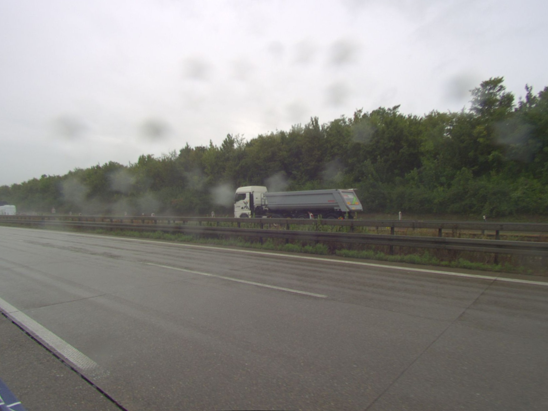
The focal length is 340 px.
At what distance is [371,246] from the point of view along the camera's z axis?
34.8 feet

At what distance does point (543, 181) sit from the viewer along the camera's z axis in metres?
29.0

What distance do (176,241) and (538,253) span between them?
12.2 m

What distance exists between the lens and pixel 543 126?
2955 centimetres

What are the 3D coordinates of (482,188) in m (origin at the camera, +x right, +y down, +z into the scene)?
(17.59, -1.39, 29.82)

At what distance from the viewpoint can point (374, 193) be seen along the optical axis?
25.1m

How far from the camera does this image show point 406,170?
38324mm

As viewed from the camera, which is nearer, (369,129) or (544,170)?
(544,170)

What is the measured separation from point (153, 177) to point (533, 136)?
57.9 metres

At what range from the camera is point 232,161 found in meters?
53.5

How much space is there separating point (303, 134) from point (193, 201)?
66.7 feet

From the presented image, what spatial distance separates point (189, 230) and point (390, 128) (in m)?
28.0

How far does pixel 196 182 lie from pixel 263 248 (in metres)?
47.9

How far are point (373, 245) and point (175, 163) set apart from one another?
5899 cm

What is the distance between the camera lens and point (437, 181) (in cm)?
3235

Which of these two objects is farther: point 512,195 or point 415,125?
point 415,125

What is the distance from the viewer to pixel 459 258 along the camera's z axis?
29.2 feet

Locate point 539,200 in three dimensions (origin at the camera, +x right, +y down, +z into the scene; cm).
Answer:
(2083, -34, 2800)

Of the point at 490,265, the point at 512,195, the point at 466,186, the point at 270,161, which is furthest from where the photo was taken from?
the point at 270,161

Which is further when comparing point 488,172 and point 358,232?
point 488,172

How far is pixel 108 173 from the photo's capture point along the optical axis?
252 ft

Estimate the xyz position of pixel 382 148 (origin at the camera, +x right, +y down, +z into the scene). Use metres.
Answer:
(11.90, -6.13, 38.56)

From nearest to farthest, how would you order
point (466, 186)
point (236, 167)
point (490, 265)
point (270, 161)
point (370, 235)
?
point (490, 265) < point (370, 235) < point (466, 186) < point (270, 161) < point (236, 167)
